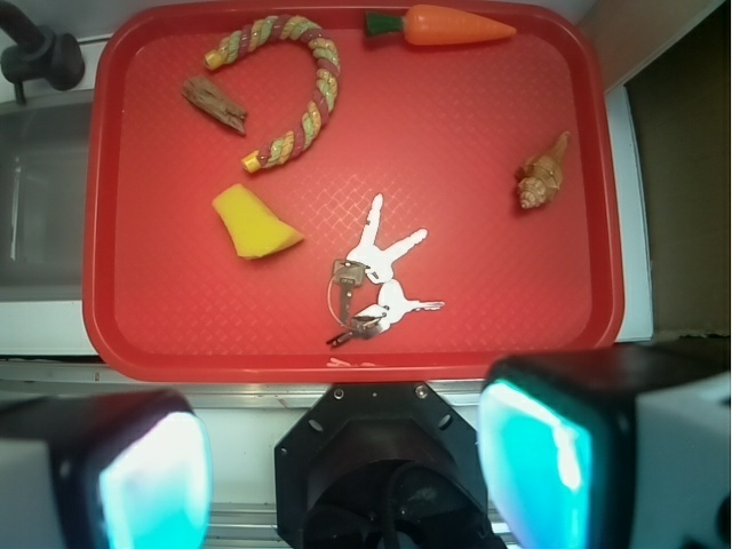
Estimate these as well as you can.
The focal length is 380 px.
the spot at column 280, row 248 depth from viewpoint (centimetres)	30
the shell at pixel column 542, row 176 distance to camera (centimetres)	31
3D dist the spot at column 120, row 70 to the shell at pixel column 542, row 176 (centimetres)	38
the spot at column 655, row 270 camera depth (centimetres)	31
